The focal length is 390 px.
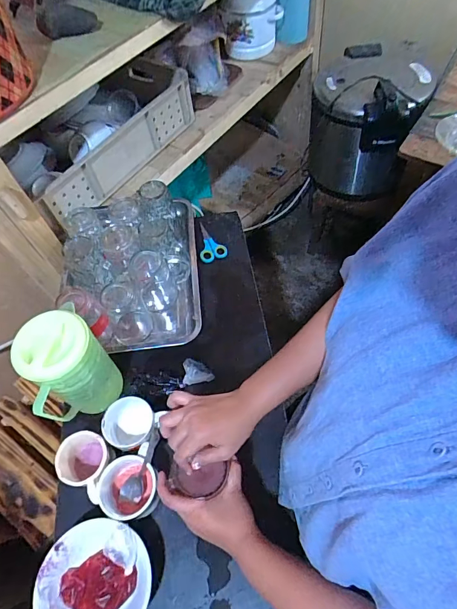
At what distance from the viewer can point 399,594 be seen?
0.253m

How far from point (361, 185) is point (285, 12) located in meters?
0.614

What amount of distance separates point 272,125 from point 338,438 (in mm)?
1706

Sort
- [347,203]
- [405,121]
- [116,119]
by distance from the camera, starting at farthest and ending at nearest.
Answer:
1. [347,203]
2. [405,121]
3. [116,119]

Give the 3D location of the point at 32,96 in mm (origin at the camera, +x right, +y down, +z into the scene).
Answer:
(-366, -389, 725)

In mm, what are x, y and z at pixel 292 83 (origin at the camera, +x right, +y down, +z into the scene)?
(246, -855, 1494)

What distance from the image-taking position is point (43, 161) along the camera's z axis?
1079 millimetres

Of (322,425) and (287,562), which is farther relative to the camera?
(287,562)

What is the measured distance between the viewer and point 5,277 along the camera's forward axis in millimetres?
866

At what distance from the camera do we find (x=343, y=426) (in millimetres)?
317

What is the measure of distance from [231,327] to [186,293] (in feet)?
0.407

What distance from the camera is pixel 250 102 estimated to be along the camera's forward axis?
1272 millimetres

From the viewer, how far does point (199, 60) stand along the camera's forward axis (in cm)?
123.5

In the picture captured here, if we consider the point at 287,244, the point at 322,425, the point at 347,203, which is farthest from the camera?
the point at 287,244

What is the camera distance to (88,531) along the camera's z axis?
0.565 m

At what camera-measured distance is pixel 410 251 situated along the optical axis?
0.930ft

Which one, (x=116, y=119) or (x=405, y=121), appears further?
(x=405, y=121)

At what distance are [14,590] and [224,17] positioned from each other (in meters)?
1.586

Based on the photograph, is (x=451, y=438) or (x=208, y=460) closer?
(x=451, y=438)

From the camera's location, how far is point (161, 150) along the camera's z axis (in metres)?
1.095

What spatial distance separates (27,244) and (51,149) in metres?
0.400

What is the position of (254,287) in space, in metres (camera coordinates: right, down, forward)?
(0.058, -0.037, 0.851)

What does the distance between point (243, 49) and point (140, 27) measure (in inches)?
23.70
